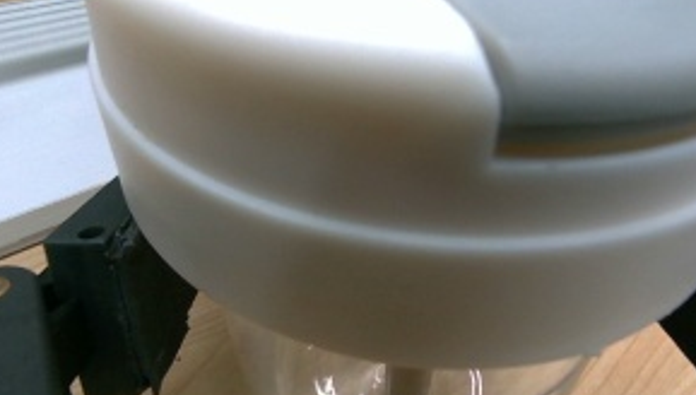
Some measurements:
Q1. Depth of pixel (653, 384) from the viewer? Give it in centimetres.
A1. Close to 14.6 centimetres.

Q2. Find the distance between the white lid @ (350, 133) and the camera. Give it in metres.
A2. The camera is 0.044 metres from the white lid @ (350, 133).

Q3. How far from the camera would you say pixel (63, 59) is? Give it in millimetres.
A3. Roughly 220 millimetres from the viewpoint.

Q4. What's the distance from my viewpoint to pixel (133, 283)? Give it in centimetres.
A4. Pixel (133, 283) sits about 7.5 centimetres away.

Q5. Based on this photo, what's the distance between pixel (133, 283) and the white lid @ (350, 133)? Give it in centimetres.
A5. Somewhere around 4.7 centimetres.

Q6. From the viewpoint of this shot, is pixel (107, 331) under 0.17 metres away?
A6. Yep.

